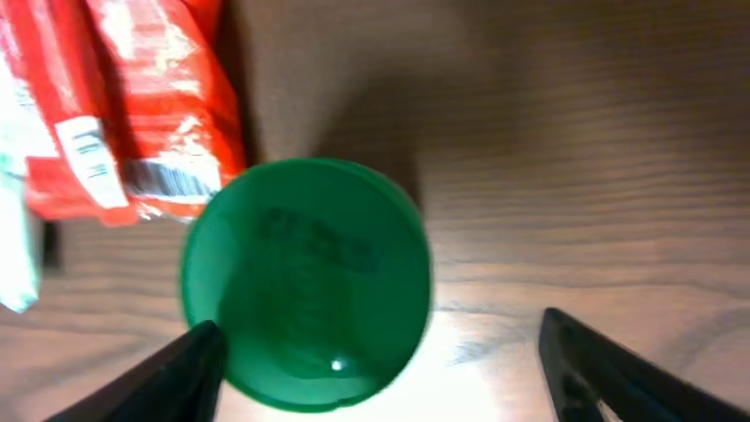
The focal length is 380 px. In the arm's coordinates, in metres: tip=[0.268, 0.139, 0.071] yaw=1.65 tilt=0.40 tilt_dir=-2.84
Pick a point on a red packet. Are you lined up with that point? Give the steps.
Red packet: pixel (142, 107)
Spot straight below the gripper: (370, 349)
Error right in the image ≈ -0.094 m
Error up in the image ≈ 0.072 m
Image right, in the arm's axes = (cos(yaw), sin(yaw)) = (cos(1.65), sin(1.65)) = (-0.079, 0.997)
Image up, in the arm's axes = (-sin(yaw), cos(yaw)) = (-0.997, -0.079)
Move = error right × image right + error up × image up = -0.094 × (-0.079, 0.997) + 0.072 × (-0.997, -0.079) = (-0.064, -0.099) m
New position = tip + move = (0.268, 0.139) + (-0.064, -0.099) = (0.204, 0.040) m
Distance to move = √((-0.064)² + (-0.099)²) = 0.118 m
Lined up (within 0.02 m)? 0.118 ≥ 0.02, so no
